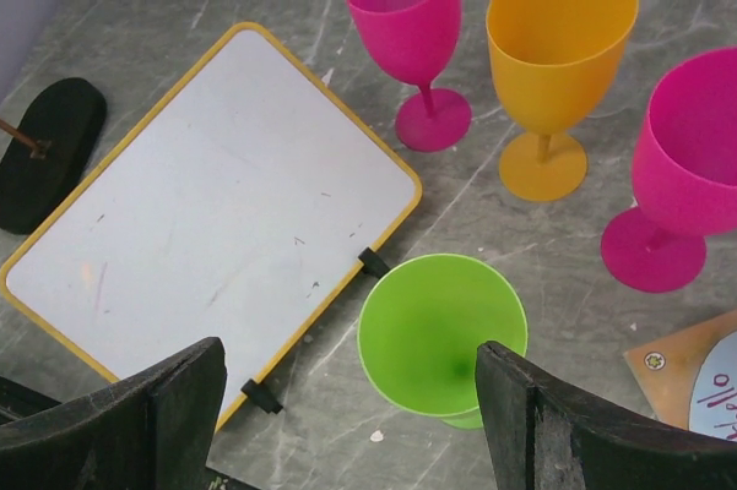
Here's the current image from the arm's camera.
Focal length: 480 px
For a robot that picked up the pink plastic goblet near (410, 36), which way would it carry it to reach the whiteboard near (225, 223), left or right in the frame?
Left

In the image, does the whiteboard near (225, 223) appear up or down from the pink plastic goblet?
Down

